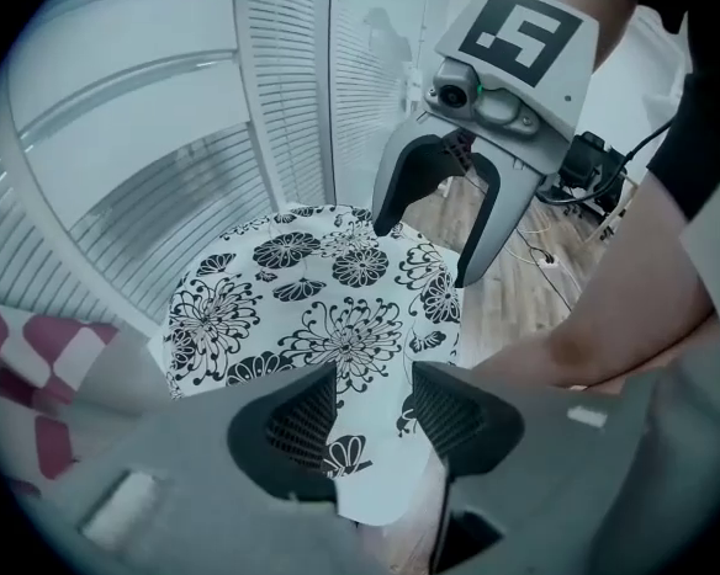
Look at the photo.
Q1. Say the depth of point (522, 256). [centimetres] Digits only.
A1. 91.1

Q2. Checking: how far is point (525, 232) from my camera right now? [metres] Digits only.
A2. 1.059

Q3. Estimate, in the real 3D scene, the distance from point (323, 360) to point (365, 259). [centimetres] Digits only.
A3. 15.4

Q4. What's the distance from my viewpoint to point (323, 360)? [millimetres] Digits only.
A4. 196

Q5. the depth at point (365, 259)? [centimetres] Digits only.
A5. 27.6

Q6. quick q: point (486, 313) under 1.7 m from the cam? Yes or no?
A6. yes

